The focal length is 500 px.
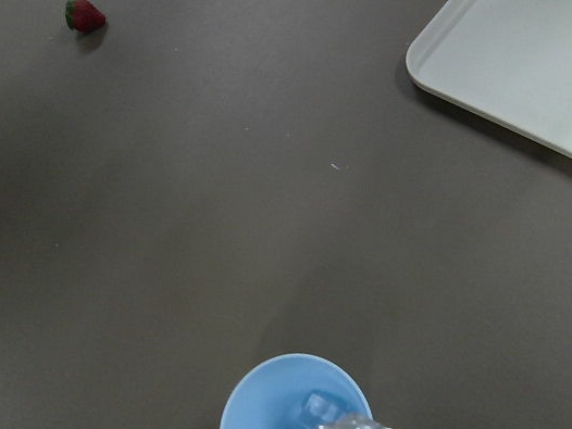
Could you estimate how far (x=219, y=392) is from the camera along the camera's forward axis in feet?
1.108

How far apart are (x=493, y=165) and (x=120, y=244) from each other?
0.295 meters

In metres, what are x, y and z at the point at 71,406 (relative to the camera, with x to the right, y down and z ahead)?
(-0.150, 0.134, 0.356)

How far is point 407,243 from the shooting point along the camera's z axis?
0.356m

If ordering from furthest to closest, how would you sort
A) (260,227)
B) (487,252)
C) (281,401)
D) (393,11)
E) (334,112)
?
(393,11) > (334,112) > (260,227) > (487,252) > (281,401)

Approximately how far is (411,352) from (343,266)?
76 mm

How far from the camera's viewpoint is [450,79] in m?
0.407

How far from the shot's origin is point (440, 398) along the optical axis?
1.002ft

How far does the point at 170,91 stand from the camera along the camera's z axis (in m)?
0.472

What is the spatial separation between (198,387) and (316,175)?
17.9 cm

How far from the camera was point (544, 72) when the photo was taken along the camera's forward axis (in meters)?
0.393

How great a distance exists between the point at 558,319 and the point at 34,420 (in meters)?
0.361

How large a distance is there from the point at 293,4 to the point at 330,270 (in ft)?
0.905

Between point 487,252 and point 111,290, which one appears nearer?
point 487,252

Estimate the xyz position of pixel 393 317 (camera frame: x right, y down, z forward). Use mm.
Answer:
(72, 70, 334)

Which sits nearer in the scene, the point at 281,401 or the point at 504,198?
the point at 281,401

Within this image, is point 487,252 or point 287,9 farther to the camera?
point 287,9

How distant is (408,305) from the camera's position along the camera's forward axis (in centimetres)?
33.6

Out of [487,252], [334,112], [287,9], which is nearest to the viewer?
[487,252]

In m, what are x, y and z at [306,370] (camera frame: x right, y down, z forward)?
(0.011, 0.085, 0.270)

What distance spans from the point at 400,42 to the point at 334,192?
0.157 m

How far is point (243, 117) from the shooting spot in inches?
17.30

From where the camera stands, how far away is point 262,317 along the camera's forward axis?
355 mm
